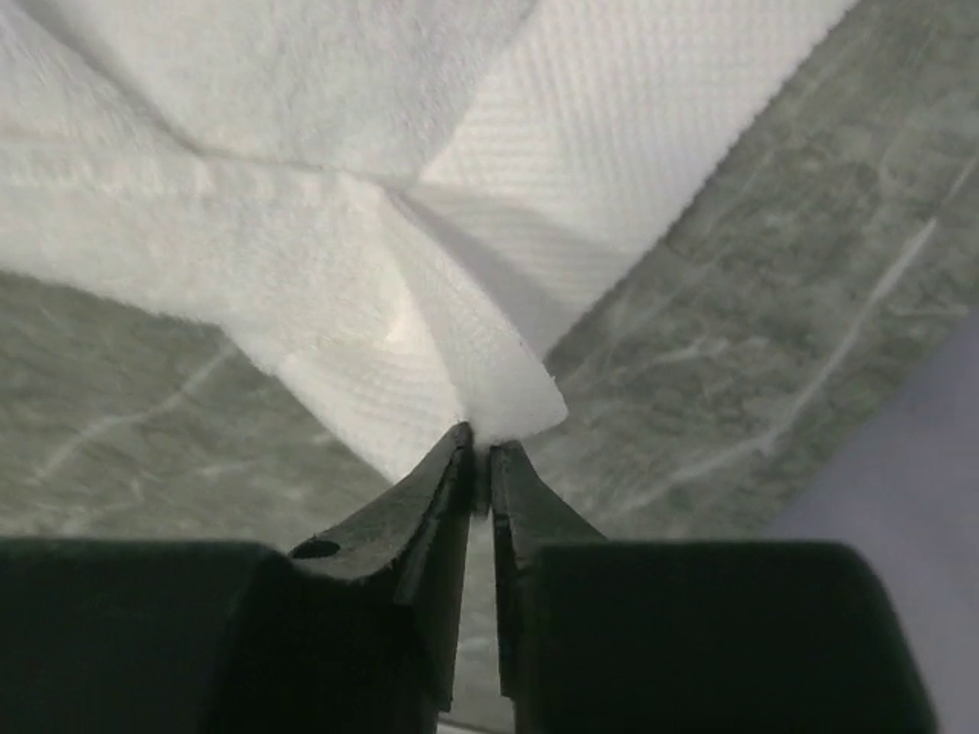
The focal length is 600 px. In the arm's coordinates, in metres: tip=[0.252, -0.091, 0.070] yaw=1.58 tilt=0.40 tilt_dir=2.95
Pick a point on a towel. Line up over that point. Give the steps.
Towel: at (395, 191)
Going straight down, the gripper lands at: (480, 438)
Error right in the image ≈ -0.021 m
Error up in the image ≈ 0.050 m
Image right, in the arm's axes = (cos(yaw), sin(yaw)) = (cos(1.58), sin(1.58)) = (-0.009, 1.000)
Image up, in the arm's axes = (-sin(yaw), cos(yaw)) = (-1.000, -0.009)
Move = error right * image right + error up * image up = -0.021 * (-0.009, 1.000) + 0.050 * (-1.000, -0.009) = (-0.050, -0.021) m
New position = tip + move = (0.252, -0.091) + (-0.050, -0.021) = (0.202, -0.112) m
Length of the move = sqrt((-0.050)^2 + (-0.021)^2) = 0.054 m
Lined up already (within 0.02 m)? 0.054 >= 0.02, so no
